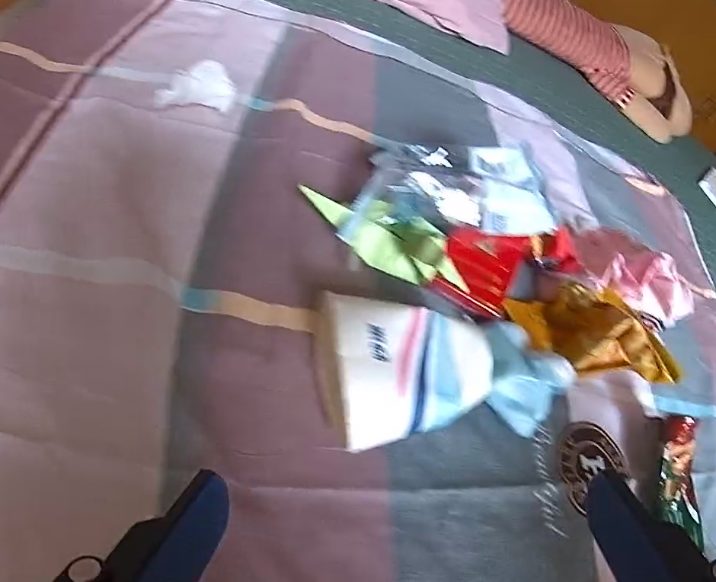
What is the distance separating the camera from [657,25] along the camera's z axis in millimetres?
1081

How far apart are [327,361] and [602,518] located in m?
0.180

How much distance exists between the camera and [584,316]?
12.59 inches

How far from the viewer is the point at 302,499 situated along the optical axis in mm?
213

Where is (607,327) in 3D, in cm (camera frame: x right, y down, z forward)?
(17.1, 2.2, 28.9)

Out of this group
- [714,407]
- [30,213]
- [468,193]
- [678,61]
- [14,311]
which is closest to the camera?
[14,311]

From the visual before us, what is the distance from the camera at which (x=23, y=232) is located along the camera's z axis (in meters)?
0.229

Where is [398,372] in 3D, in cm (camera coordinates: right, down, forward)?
(2.0, 4.1, 23.3)

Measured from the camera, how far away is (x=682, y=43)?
1.104 metres

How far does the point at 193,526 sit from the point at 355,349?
0.146 metres

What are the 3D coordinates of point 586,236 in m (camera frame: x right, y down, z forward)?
(0.221, -0.058, 0.417)

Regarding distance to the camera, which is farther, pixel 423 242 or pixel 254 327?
pixel 423 242

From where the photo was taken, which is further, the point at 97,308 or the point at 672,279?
the point at 672,279

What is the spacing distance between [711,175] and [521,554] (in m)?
1.341

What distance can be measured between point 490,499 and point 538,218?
199 millimetres

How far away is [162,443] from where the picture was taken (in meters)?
0.201

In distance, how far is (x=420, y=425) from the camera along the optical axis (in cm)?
23.1

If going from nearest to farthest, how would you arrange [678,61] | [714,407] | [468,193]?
[468,193]
[714,407]
[678,61]

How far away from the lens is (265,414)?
0.231 meters

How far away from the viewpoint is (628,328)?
0.288 metres

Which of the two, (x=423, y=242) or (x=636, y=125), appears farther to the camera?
(x=636, y=125)

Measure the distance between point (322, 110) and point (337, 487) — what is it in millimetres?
321

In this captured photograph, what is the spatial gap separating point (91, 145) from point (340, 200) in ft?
0.627
